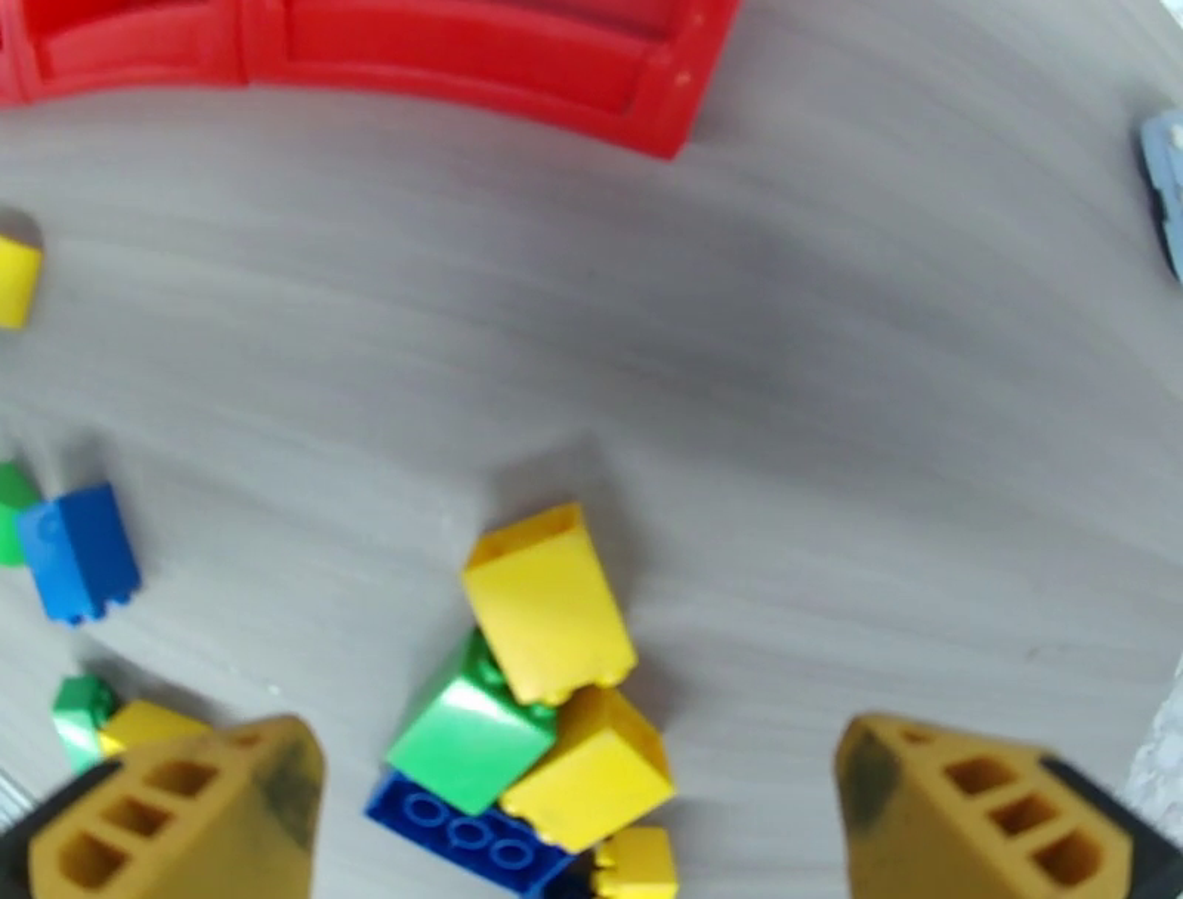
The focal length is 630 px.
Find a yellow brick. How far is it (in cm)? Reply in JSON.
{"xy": [536, 581], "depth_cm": 14.4}
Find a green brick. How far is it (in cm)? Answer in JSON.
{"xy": [466, 741], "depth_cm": 14.9}
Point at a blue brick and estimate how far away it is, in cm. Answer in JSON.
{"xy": [499, 847], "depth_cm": 16.9}
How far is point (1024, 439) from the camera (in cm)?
17.7
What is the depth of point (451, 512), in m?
0.172
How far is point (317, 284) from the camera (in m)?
0.162
